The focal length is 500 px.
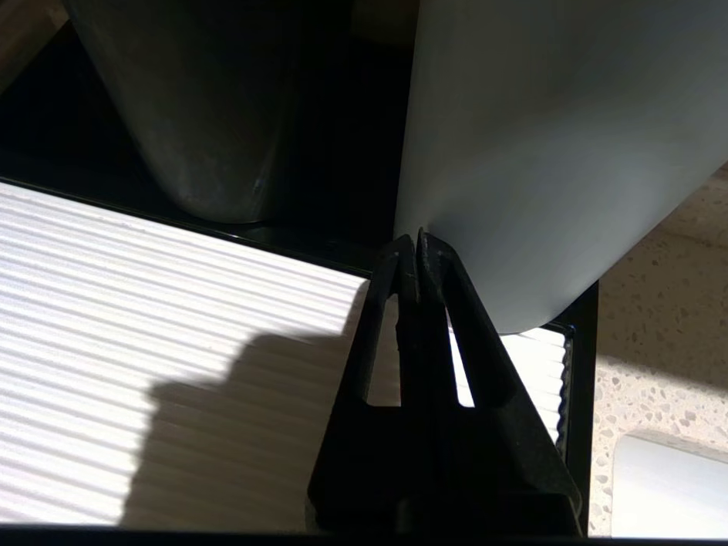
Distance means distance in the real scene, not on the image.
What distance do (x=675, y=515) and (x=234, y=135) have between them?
229 mm

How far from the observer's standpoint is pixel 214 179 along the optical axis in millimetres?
139

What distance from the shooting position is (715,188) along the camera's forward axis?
0.727 feet

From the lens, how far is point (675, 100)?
0.082 metres

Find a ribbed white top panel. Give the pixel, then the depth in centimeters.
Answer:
[74,318], 14.0 centimeters

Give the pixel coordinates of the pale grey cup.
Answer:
(575,133)

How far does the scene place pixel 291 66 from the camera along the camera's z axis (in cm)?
11.8

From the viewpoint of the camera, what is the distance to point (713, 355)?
8.66 inches

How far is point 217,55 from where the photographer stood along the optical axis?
107mm

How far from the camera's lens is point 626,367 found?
0.707 ft

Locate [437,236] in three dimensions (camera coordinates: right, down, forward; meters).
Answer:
(0.019, -0.009, 0.130)

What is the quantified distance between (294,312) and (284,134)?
0.050m

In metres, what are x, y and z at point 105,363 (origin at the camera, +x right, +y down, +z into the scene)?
(-0.069, 0.024, 0.135)

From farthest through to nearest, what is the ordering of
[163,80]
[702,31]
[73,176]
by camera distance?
[73,176], [163,80], [702,31]

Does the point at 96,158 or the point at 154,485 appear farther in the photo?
the point at 96,158

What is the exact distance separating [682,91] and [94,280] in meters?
0.149

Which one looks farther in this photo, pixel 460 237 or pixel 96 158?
pixel 96 158

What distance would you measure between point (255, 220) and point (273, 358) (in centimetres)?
4.5

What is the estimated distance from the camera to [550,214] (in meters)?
0.110
